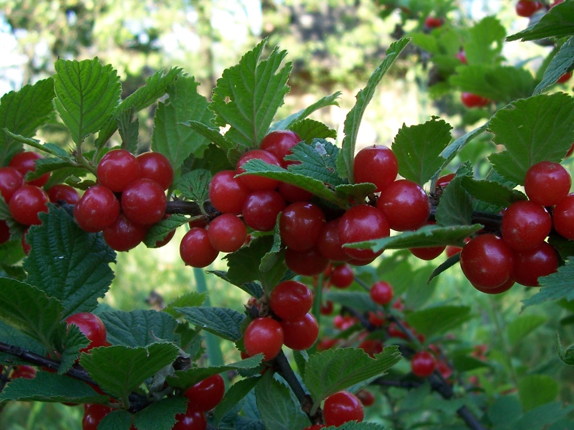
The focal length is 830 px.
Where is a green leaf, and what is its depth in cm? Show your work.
Location: (360, 109)
Edges: (340, 175), (404, 37)
Size in the image = sqrt((404 - 340)^2 + (175 - 37)^2) = 152 px
Physical size: about 3.3 cm
Distance = focal length * physical size / size in the image = 830 * 3.3 / 152 = 18.0 cm
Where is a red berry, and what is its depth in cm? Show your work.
Location: (487, 261)
Edges: (472, 239), (502, 283)
Size in the image = sqrt((502 - 472)^2 + (283 - 239)^2) = 53 px
Physical size: about 1.2 cm
Distance = focal length * physical size / size in the image = 830 * 1.2 / 53 = 18.8 cm
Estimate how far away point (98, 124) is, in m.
0.211
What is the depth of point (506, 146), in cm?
18.2
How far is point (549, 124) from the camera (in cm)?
17.8
